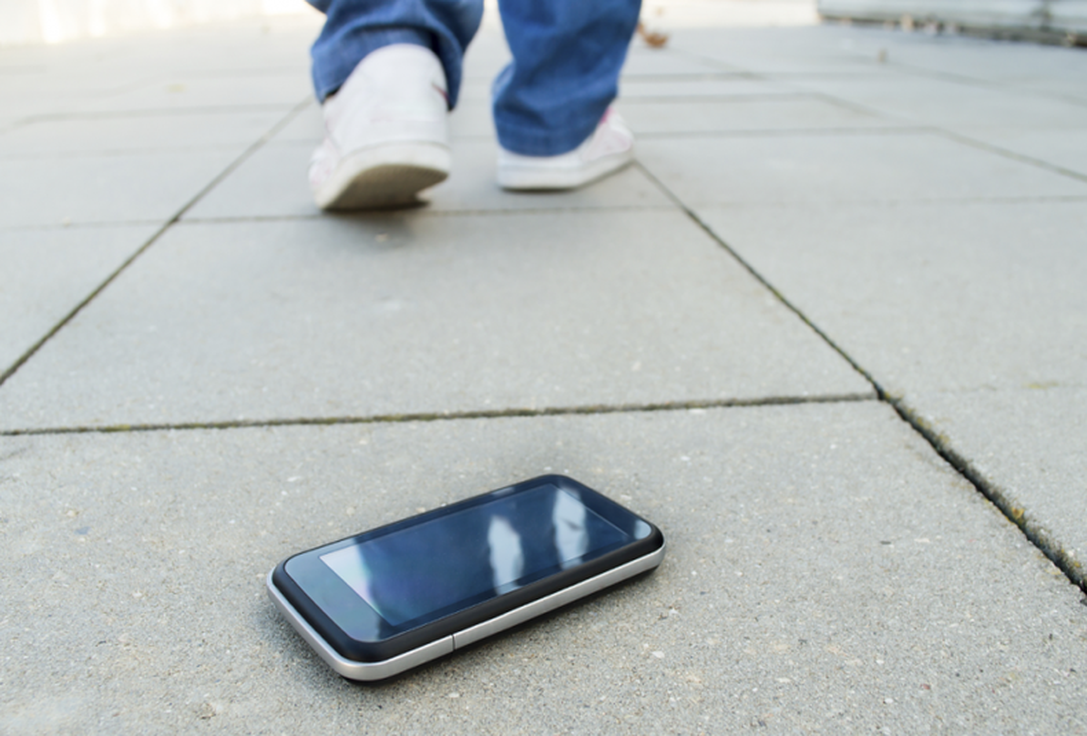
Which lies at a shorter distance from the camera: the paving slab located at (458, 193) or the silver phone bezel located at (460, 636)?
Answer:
The silver phone bezel.
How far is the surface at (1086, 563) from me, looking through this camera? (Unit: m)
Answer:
Around 0.461 m.
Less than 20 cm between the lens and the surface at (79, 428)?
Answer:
Nope.
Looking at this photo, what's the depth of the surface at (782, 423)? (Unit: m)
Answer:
Around 0.557 m.
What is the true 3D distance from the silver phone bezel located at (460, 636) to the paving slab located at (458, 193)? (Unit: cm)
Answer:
Around 56.1 cm.
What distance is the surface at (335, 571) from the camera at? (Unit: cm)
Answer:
Around 43.4 cm.
